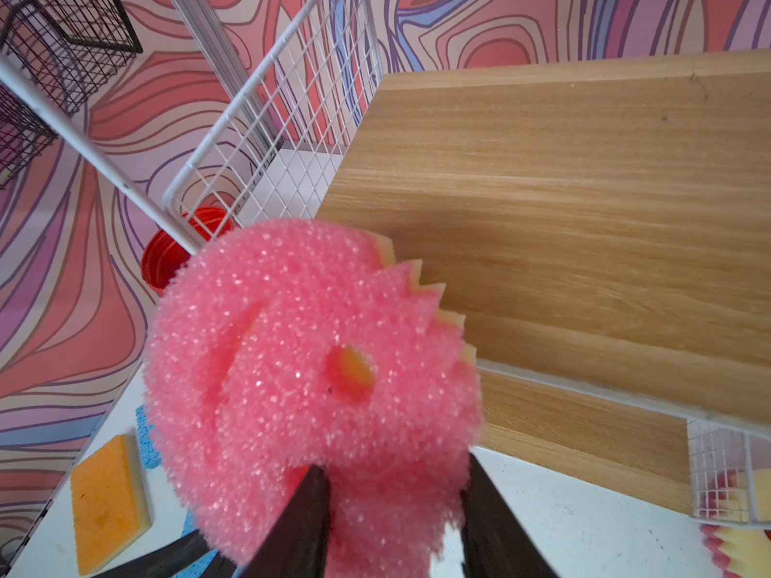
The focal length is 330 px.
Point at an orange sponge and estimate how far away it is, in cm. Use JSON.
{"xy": [108, 496], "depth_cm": 37.7}
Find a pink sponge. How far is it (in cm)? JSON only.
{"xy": [308, 361], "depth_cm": 8.6}
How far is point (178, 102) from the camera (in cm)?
51.9
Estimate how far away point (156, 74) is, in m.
0.482
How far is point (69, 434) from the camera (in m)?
0.469
